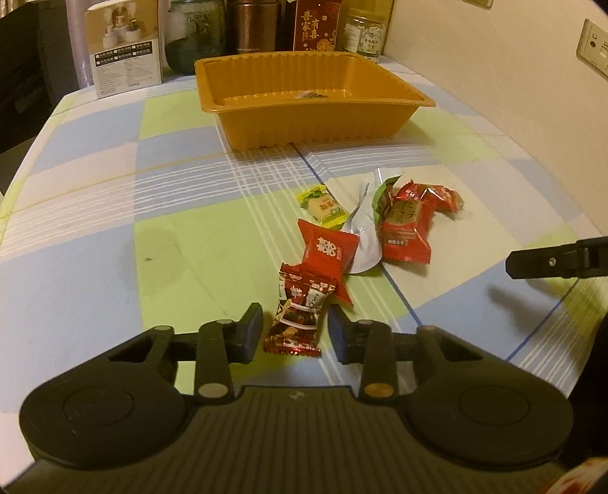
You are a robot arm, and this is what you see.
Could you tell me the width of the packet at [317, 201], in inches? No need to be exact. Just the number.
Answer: 1
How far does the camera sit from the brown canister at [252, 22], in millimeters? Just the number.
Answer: 427
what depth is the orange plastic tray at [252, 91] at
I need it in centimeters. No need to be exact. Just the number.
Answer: 39
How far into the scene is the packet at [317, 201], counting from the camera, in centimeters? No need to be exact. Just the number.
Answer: 24
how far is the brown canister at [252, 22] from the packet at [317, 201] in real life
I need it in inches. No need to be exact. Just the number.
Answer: 18
